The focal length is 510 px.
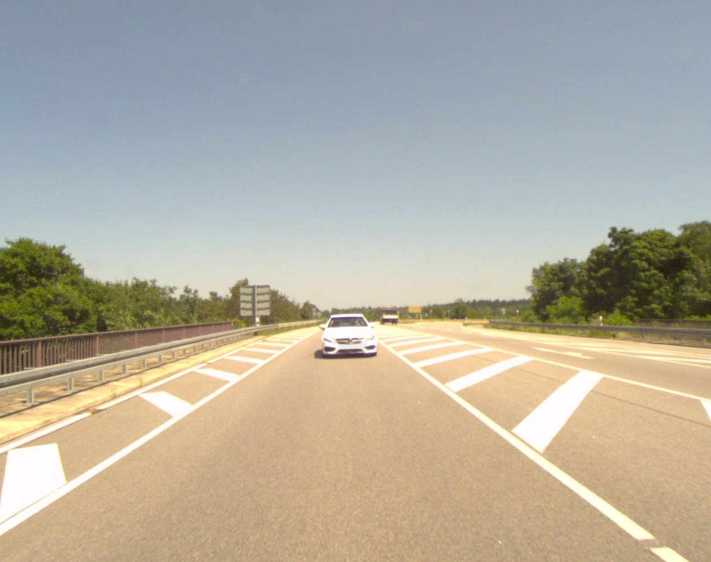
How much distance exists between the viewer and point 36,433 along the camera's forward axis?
22.8ft

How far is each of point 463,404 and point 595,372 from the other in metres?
5.66

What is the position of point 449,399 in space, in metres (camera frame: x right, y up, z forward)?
(1.68, -2.15, 9.09)

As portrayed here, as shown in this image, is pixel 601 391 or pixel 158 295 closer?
pixel 601 391

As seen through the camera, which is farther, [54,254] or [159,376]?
[54,254]

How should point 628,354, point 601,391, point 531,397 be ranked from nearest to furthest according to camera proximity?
point 531,397 < point 601,391 < point 628,354

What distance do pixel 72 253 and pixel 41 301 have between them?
6282 millimetres

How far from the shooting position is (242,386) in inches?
447

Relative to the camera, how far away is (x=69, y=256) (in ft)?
132

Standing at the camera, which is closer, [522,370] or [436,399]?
[436,399]

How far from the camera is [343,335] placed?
17.6 metres

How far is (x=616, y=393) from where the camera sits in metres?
9.36

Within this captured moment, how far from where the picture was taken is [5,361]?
357 inches

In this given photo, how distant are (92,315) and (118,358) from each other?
94.4ft

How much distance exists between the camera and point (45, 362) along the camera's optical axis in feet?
34.0

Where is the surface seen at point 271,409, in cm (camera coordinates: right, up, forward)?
(-148, -224, 865)

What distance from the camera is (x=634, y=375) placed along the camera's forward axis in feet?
39.8

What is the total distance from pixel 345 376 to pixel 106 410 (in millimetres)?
5583

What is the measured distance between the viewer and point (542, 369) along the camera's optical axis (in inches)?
517

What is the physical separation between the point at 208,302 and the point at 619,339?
3407 cm

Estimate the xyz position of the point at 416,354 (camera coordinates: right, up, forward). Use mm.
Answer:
(2122, -2628, 17820)

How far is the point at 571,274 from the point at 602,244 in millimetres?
12139

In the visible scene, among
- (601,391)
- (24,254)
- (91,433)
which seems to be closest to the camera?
(91,433)
